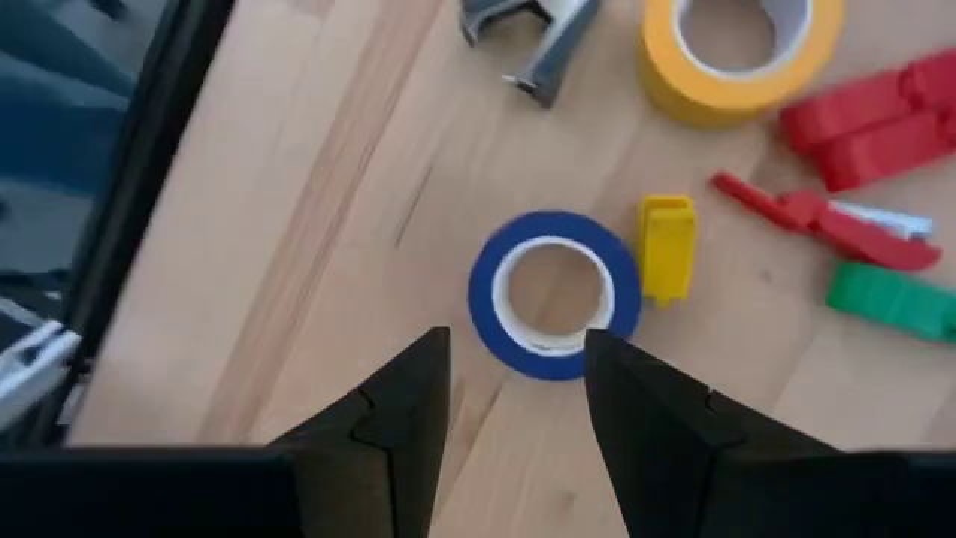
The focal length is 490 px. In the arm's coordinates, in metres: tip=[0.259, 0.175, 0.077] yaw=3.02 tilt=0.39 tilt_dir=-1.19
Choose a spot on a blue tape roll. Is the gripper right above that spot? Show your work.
Blue tape roll: at (545, 356)
Going straight down, the gripper lands at: (546, 311)
Offset right in the image ≈ 0.002 m
Offset up in the image ≈ -0.013 m
Image right, in the arm's axes = (cos(yaw), sin(yaw)) = (cos(3.02), sin(3.02)) = (-0.993, 0.121)
Image up, in the arm's axes = (-sin(yaw), cos(yaw)) = (-0.121, -0.993)
Move = offset right * image right + offset up * image up = 0.002 * (-0.993, 0.121) + (-0.013) * (-0.121, -0.993) = (0.000, 0.013) m
New position = tip + move = (0.259, 0.175) + (0.000, 0.013) = (0.259, 0.188) m
Distance to move = sqrt(0.000^2 + 0.013^2) = 0.013 m
Lined up (within 0.02 m)? 0.013 < 0.02, so yes
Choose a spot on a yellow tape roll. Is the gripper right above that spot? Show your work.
Yellow tape roll: at (711, 97)
Going straight down, the gripper lands at: (546, 311)
Offset right in the image ≈ 0.055 m
Offset up in the image ≈ 0.075 m
Image right, in the arm's axes = (cos(yaw), sin(yaw)) = (cos(3.02), sin(3.02)) = (-0.993, 0.121)
Image up, in the arm's axes = (-sin(yaw), cos(yaw)) = (-0.121, -0.993)
Move = offset right * image right + offset up * image up = 0.055 * (-0.993, 0.121) + 0.075 * (-0.121, -0.993) = (-0.064, -0.068) m
New position = tip + move = (0.259, 0.175) + (-0.064, -0.068) = (0.195, 0.107) m
Distance to move = sqrt((-0.064)^2 + (-0.068)^2) = 0.093 m
Lined up (within 0.02 m)? 0.093 >= 0.02, so no
